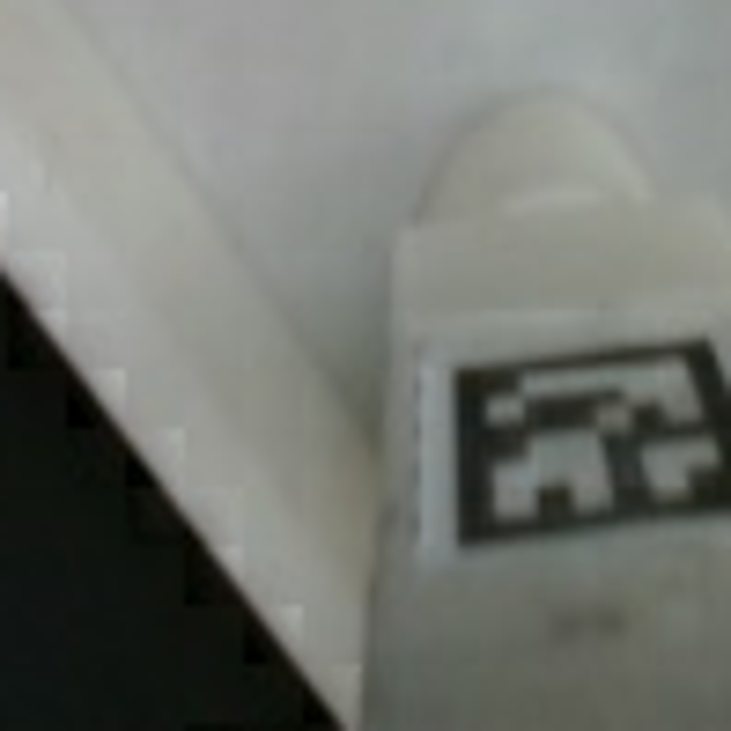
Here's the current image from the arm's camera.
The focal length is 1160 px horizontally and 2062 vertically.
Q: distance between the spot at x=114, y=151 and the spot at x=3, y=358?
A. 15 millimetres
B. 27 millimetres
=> B
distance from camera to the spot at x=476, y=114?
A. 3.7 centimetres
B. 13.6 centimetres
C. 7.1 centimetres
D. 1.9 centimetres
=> B
